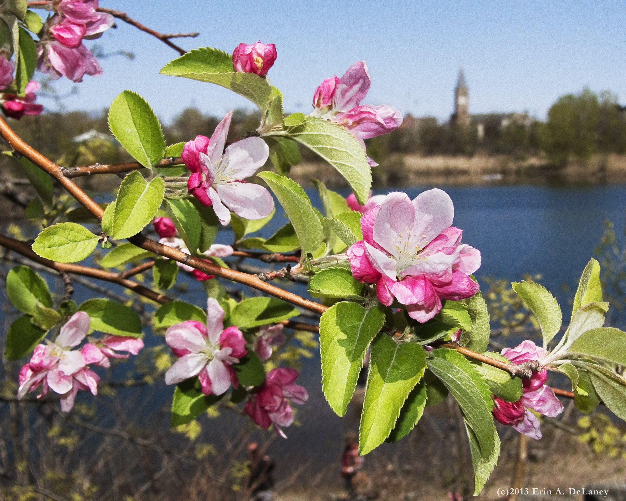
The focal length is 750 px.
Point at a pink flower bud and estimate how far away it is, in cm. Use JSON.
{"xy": [254, 57], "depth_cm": 27.7}
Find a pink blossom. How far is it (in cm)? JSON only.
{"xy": [415, 253], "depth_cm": 25.3}
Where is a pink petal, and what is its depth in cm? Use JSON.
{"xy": [246, 199], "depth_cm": 29.0}
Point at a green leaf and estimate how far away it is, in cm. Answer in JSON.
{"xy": [387, 388], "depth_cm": 24.3}
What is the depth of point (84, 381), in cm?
33.8
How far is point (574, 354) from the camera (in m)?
0.271
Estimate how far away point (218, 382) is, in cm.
31.7
